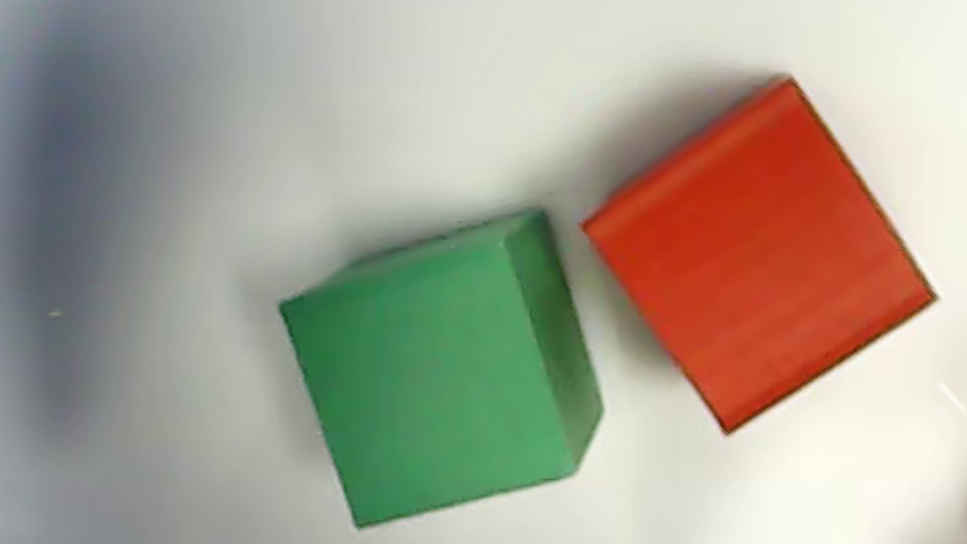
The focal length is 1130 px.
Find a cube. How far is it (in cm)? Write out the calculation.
Position in the image: (452, 387)
Endpoints: (410, 249), (483, 496)
Apparent size = sqrt((483 - 410)^2 + (496 - 249)^2) = 258 px
Real size ≈ 2.2 cm
Depth = focal length * real size / apparent size = 1130 * 2.2 / 258 = 9.6 cm
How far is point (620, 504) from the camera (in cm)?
11.3
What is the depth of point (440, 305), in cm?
9.2
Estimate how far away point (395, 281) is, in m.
0.092
